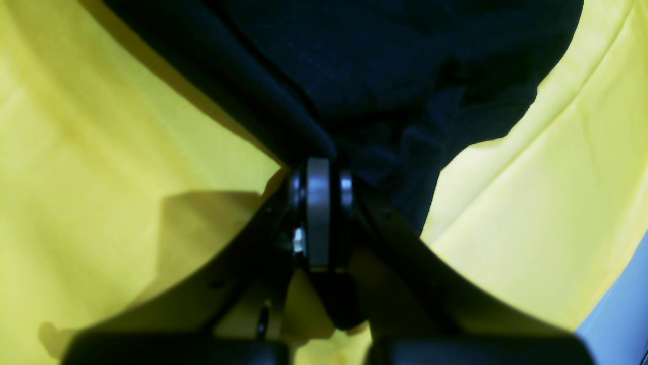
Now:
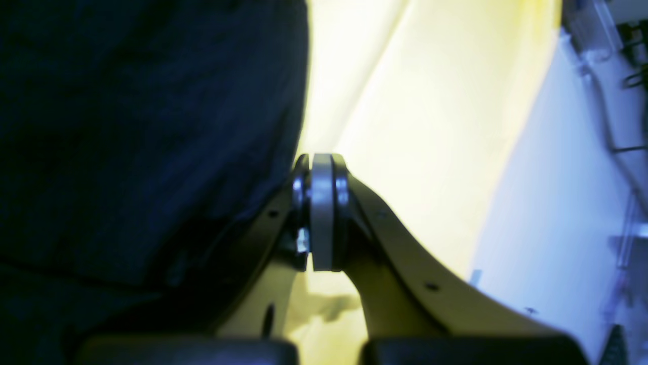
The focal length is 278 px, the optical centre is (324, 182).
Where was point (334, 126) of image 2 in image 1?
[455, 200]
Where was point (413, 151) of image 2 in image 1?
[518, 250]
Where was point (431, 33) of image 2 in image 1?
[574, 132]
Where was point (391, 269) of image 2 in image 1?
on the gripper
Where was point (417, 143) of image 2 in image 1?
[524, 242]
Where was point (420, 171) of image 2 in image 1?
[517, 274]
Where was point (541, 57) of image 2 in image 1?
out of view
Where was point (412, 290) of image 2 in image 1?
on the gripper
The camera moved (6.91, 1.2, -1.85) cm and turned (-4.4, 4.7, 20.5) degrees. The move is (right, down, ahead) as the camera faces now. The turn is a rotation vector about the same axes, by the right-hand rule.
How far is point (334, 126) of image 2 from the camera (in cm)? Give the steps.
In image 1: (455, 200)
Lens distortion: small
Without the rotation = (455, 200) rotated by (4.4, -4.7, -20.5) degrees = (423, 137)
Disparity in x = 423 - 334 = 89 px
Pixels from centre = 423 - 324 = 99 px
Depth = (focal length · move right - pixels from centre · move ahead) / disparity = (278 · 6.91 - 99 · (-1.85)) / 89 = (1920.98 - (-183.15)) / 89 = 2104.13 / 89 = 23.6 cm
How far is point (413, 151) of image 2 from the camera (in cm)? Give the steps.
In image 1: (518, 250)
Lens distortion: small
Without the rotation = (518, 250) rotated by (4.4, -4.7, -20.5) degrees = (492, 162)
Disparity in x = 492 - 413 = 79 px
Pixels from centre = 492 - 324 = 168 px
Depth = (focal length · move right - pixels from centre · move ahead) / disparity = (278 · 6.91 - 168 · (-1.85)) / 79 = (1920.98 - (-310.8)) / 79 = 2231.78 / 79 = 28.3 cm
